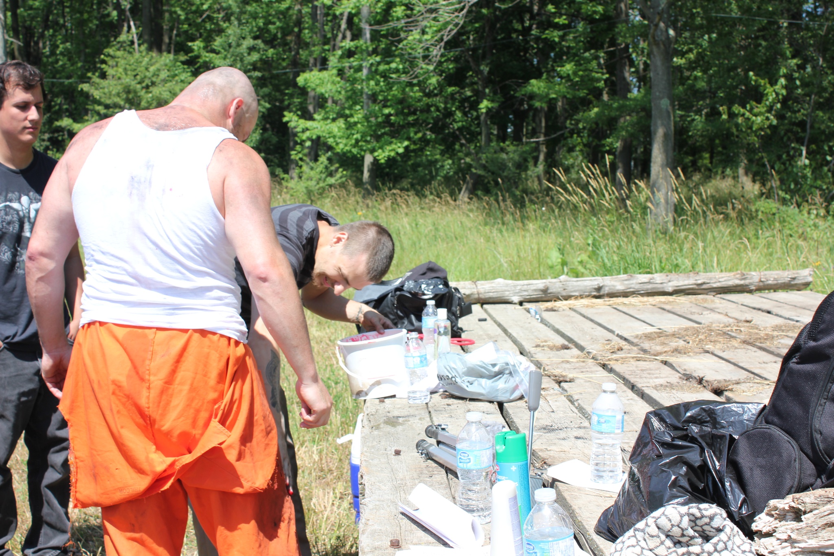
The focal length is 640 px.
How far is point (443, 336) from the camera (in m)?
3.820
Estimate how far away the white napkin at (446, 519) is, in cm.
193.7
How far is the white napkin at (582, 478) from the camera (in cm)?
222.7
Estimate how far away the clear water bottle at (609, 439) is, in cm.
219.5
